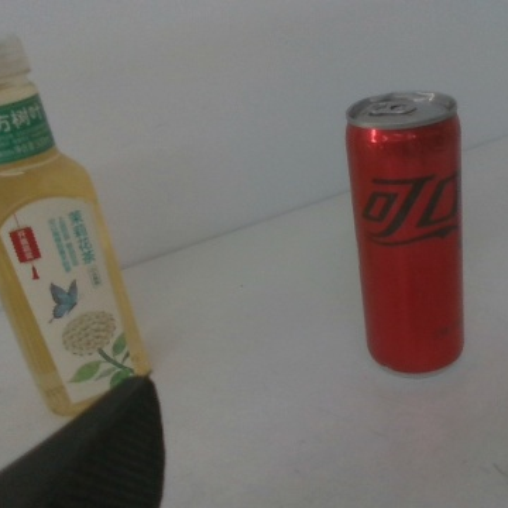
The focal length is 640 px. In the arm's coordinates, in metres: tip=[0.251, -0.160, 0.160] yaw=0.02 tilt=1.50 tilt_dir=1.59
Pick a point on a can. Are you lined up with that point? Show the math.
Can: pixel (407, 232)
Spot straight below the gripper: below the picture
Error right in the picture: about 0.029 m
Error up in the picture: about 0.187 m
Picture right, in the arm's axes = (cos(yaw), sin(yaw)) = (cos(0.02), sin(0.02)) = (1.000, 0.020)
Picture up, in the arm's axes = (-sin(yaw), cos(yaw)) = (-0.020, 1.000)
Move = error right * picture right + error up * picture up = 0.029 * (1.000, 0.020) + 0.187 * (-0.020, 1.000) = (0.025, 0.188) m
New position = tip + move = (0.251, -0.160) + (0.025, 0.188) = (0.276, 0.028) m
Length of the move = sqrt(0.025^2 + 0.188^2) = 0.190 m
Lined up (within 0.02 m)? 0.190 >= 0.02, so no
